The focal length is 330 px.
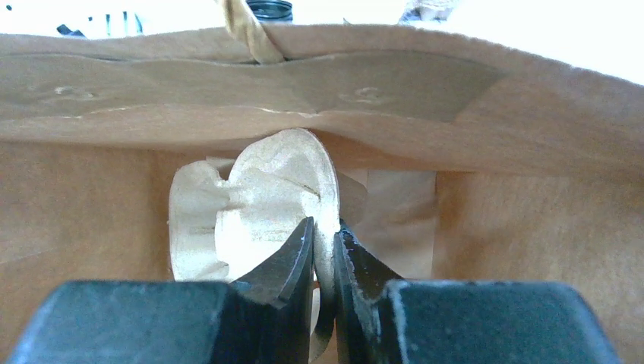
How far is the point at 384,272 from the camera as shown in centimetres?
8.4

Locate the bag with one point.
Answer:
(494,227)

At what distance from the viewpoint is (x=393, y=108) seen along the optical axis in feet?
0.395

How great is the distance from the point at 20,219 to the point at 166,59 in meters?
0.170

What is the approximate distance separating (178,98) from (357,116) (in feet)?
0.232

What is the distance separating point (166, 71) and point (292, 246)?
66 millimetres

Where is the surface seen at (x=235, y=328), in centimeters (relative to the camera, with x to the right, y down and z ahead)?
(-0.9, 1.5, 3.4)

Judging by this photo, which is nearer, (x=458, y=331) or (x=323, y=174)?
(x=458, y=331)

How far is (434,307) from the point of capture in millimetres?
31

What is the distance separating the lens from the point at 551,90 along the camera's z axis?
0.286ft

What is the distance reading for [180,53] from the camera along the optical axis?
0.088 meters

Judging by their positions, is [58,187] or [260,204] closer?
[260,204]

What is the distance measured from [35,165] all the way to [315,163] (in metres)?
0.176

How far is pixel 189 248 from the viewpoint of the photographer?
0.229 m

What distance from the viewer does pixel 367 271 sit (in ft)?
0.282

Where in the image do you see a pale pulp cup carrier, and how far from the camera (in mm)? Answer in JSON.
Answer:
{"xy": [258, 196], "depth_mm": 185}

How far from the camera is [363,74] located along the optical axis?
0.094 m

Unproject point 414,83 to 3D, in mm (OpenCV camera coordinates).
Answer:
(26, -30, 96)

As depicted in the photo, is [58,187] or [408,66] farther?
[58,187]
